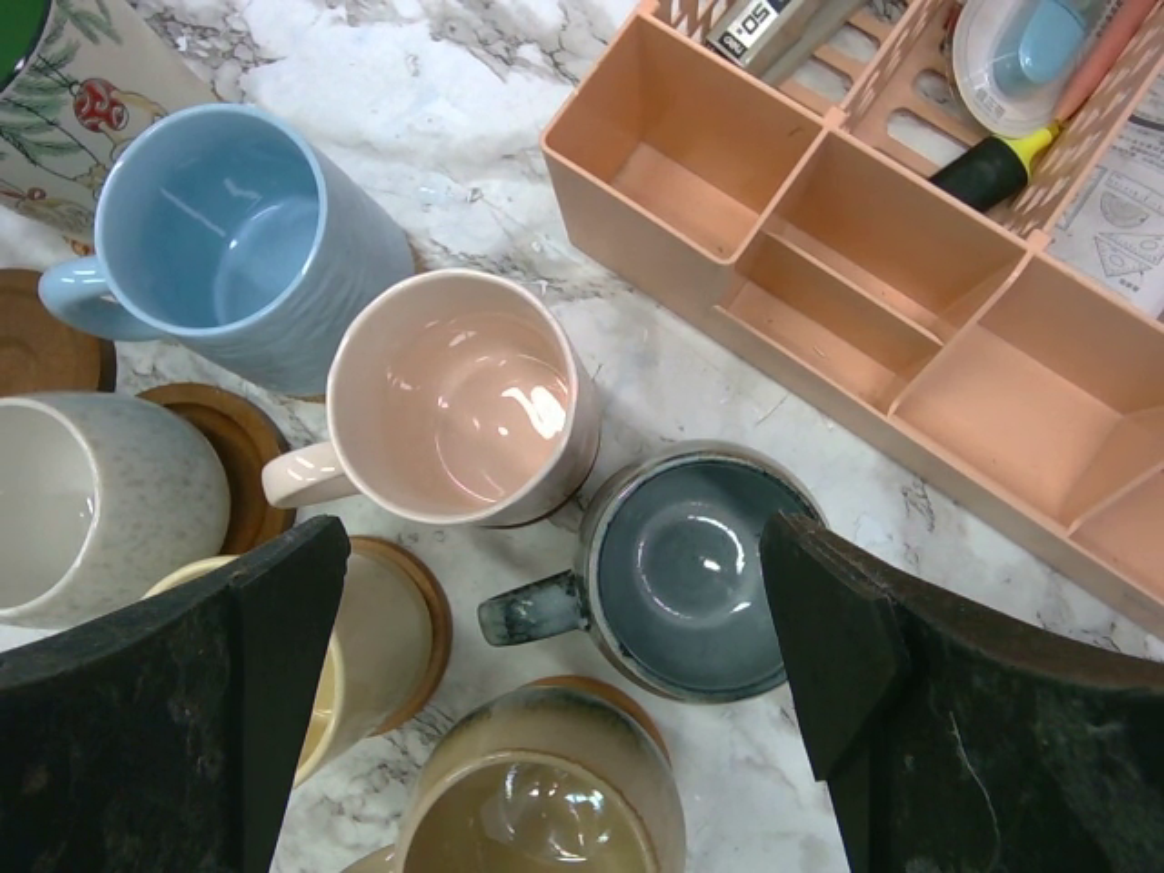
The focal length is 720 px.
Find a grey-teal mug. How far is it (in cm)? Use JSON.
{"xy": [664, 581], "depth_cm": 25.0}
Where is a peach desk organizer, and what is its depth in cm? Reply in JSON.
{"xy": [943, 304], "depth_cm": 29.9}
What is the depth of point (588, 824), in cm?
27.3
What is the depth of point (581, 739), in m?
0.234
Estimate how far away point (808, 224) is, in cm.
31.1
